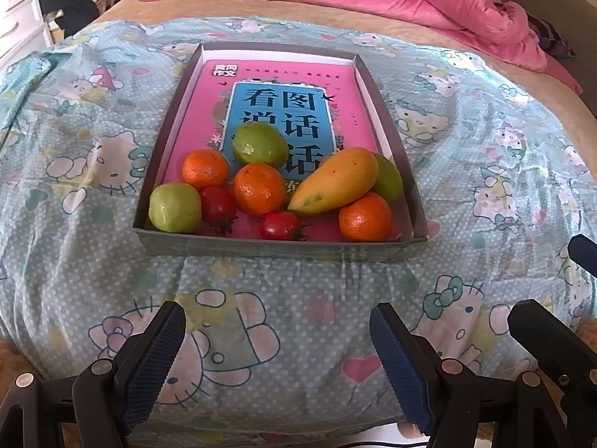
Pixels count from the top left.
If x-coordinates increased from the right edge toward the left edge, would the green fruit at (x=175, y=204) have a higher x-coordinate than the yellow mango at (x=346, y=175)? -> yes
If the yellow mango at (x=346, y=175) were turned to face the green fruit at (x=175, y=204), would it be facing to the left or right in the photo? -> left
